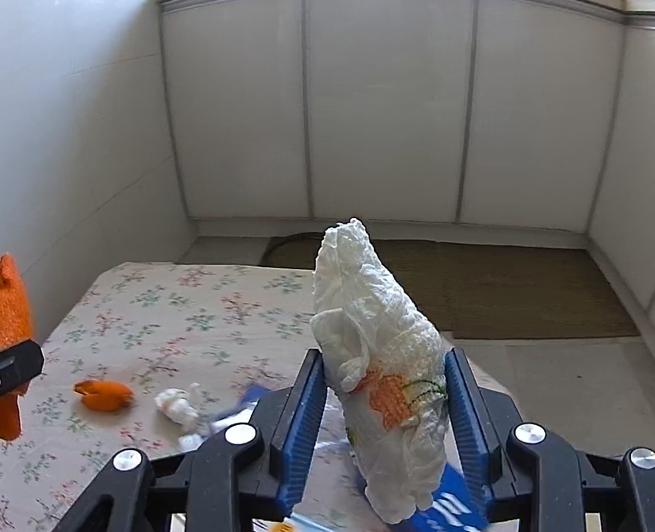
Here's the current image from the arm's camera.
what depth is the surface at [520, 201] at
Answer in centimetres.

93.9 cm from the camera.

At what distance from the camera does the surface at [130, 323] appear? Answer in centimetres.

46.4 cm from the camera.

How far is the surface at [453, 44] away from the surface at [158, 83]? Answer in centimetres.

75.2 cm or so.

What's the z-distance of the surface at [158, 83] from the camera? Answer in centimetres.

88.6 cm, roughly.

Less than 30 cm from the camera: is that where the surface at [453, 44] is? Return a boolean.

False

Need to know the nearer one: the surface at [319, 398] or the surface at [108, 242].

The surface at [319, 398], it seems.

depth of the surface at [171, 251]
Answer in centimetres.

Roughly 106.1 cm.

